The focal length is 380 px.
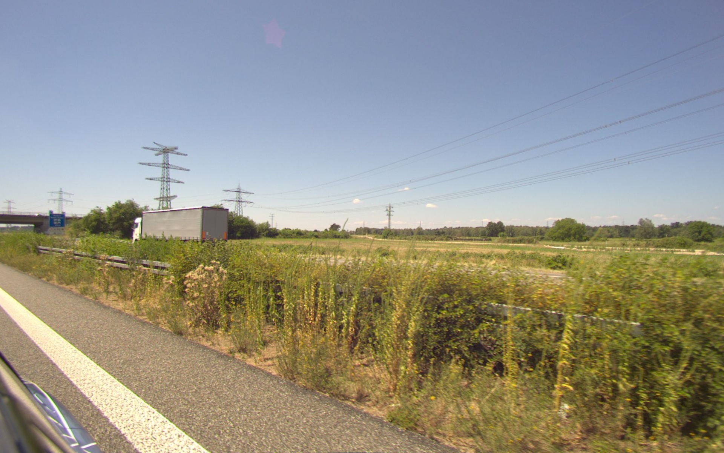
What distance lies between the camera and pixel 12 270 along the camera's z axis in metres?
15.5

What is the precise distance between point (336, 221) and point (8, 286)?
11.3 meters

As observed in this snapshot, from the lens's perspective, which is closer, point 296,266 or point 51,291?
point 296,266

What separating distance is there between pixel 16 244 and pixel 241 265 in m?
23.0

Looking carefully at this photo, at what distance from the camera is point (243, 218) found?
33.2 m

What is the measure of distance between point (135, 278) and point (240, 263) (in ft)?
15.3

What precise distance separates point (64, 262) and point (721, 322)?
1619 cm

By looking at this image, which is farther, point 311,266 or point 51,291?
point 51,291

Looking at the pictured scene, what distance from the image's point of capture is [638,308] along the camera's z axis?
282 centimetres

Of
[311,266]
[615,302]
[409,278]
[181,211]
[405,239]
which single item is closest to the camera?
[615,302]

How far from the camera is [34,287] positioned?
406 inches

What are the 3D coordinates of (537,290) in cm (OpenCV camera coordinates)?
(177, 61, 368)

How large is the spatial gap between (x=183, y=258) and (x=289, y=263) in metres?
2.65

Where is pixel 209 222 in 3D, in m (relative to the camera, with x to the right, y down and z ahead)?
(-12.53, -0.21, 32.01)

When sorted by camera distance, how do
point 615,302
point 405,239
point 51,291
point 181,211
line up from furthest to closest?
point 181,211 > point 51,291 > point 405,239 > point 615,302

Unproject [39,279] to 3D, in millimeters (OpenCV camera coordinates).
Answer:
(-10339, 1706, 12249)

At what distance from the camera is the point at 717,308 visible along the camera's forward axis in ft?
8.19

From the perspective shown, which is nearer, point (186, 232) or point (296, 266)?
point (296, 266)

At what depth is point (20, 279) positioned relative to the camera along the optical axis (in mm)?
12154

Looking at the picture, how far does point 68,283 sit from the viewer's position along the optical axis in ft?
34.5

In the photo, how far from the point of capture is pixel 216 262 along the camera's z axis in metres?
6.91

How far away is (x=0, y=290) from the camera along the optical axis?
9756 millimetres

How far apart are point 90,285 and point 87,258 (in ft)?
9.62
